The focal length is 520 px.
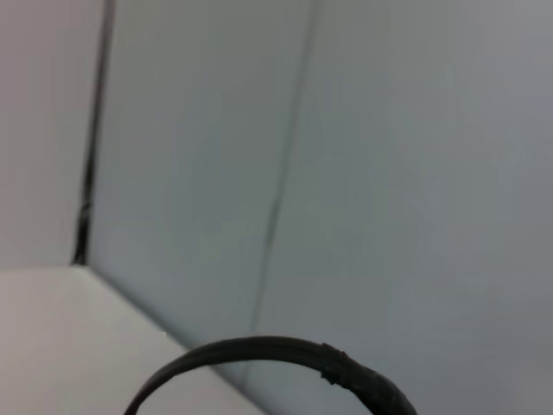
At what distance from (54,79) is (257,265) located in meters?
0.392

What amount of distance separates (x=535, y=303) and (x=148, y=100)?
516 mm

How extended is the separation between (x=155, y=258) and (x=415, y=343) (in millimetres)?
384

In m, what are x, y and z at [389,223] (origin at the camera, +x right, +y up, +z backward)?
(0.085, -0.012, -0.418)

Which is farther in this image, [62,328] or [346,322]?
[62,328]

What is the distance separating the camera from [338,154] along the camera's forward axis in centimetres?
45.3

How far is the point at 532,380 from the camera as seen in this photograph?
0.345 metres

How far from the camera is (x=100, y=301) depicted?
2.292 ft

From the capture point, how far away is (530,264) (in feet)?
1.124

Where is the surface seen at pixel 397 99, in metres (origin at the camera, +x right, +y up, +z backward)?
(0.090, 0.085, -0.409)

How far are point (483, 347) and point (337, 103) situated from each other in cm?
22.5

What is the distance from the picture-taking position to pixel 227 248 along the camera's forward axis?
0.567 m

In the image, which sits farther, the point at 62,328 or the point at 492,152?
the point at 62,328

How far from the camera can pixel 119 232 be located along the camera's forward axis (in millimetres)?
748

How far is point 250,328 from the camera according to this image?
54.6 centimetres

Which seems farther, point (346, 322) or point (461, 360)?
point (346, 322)

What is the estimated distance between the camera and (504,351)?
0.357 m
